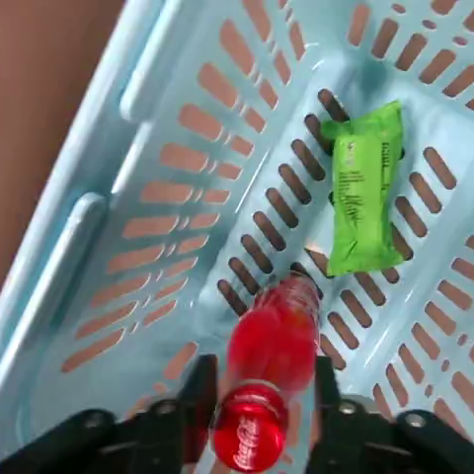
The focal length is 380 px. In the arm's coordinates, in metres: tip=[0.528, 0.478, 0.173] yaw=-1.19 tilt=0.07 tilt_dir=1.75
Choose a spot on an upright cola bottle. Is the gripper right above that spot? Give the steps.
Upright cola bottle: pixel (267, 350)
Going straight down, the gripper lands at: (266, 372)
Gap right in the image ≈ -0.001 m
Gap up in the image ≈ 0.006 m
Image right, in the arm's axes = (cos(yaw), sin(yaw)) = (cos(-1.19), sin(-1.19)) = (0.372, -0.928)
Image up, in the arm's axes = (-sin(yaw), cos(yaw)) = (0.928, 0.372)
Move = gap right * image right + gap up * image up = -0.001 * (0.372, -0.928) + 0.006 * (0.928, 0.372) = (0.005, 0.003) m
New position = tip + move = (0.528, 0.478) + (0.005, 0.003) = (0.533, 0.481) m
Distance to move = sqrt(0.005^2 + 0.003^2) = 0.006 m
Lined up (within 0.02 m)? 0.006 < 0.02, so yes
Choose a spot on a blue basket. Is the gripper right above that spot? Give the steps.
Blue basket: pixel (75, 258)
Going straight down, the gripper lands at: (266, 372)
Gap right in the image ≈ -0.076 m
Gap up in the image ≈ 0.048 m
Image right, in the arm's axes = (cos(yaw), sin(yaw)) = (cos(-1.19), sin(-1.19)) = (0.372, -0.928)
Image up, in the arm's axes = (-sin(yaw), cos(yaw)) = (0.928, 0.372)
Move = gap right * image right + gap up * image up = -0.076 * (0.372, -0.928) + 0.048 * (0.928, 0.372) = (0.016, 0.088) m
New position = tip + move = (0.528, 0.478) + (0.016, 0.088) = (0.544, 0.566) m
Distance to move = sqrt(0.016^2 + 0.088^2) = 0.089 m
Lined up (within 0.02 m)? 0.089 >= 0.02, so no
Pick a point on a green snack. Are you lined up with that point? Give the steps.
Green snack: pixel (363, 202)
Going straight down, the gripper lands at: (266, 372)
Gap right in the image ≈ 0.053 m
Gap up in the image ≈ 0.067 m
Image right, in the arm's axes = (cos(yaw), sin(yaw)) = (cos(-1.19), sin(-1.19)) = (0.372, -0.928)
Image up, in the arm's axes = (-sin(yaw), cos(yaw)) = (0.928, 0.372)
Move = gap right * image right + gap up * image up = 0.053 * (0.372, -0.928) + 0.067 * (0.928, 0.372) = (0.082, -0.024) m
New position = tip + move = (0.528, 0.478) + (0.082, -0.024) = (0.610, 0.454) m
Distance to move = sqrt(0.082^2 + (-0.024)^2) = 0.085 m
Lined up (within 0.02 m)? 0.085 >= 0.02, so no
